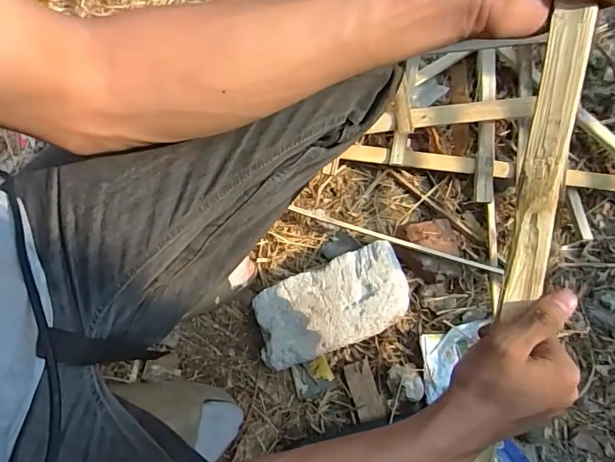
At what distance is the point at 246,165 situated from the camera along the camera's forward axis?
35.1 cm

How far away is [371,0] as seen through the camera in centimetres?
27.6

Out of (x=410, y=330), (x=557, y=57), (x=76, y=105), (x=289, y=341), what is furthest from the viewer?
(x=410, y=330)

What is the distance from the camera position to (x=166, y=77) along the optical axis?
267 millimetres

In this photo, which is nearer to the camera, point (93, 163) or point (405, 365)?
point (93, 163)

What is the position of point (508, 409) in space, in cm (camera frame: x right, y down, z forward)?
(14.4, 12.8, 32.1)

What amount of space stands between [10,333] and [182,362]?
1.134 ft

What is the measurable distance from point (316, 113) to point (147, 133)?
4.80 inches

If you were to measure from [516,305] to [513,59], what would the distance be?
0.486 metres

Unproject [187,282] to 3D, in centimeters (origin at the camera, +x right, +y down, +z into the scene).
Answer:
(-13.2, 5.6, 49.2)

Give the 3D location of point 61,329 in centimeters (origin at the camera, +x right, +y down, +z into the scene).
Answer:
(-19.6, 7.9, 35.8)

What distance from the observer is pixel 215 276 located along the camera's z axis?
491 millimetres

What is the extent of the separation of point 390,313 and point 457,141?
0.938 ft

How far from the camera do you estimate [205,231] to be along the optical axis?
0.417 meters

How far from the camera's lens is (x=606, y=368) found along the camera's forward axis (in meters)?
0.602

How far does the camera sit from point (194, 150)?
34.5 cm

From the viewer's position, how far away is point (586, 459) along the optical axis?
0.583 metres

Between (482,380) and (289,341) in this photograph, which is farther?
(289,341)

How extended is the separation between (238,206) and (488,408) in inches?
9.99

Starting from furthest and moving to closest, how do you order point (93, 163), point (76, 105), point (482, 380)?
point (93, 163) > point (482, 380) > point (76, 105)

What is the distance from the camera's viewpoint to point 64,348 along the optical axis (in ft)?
1.193

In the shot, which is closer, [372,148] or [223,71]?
[223,71]

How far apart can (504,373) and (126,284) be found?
31.1 centimetres
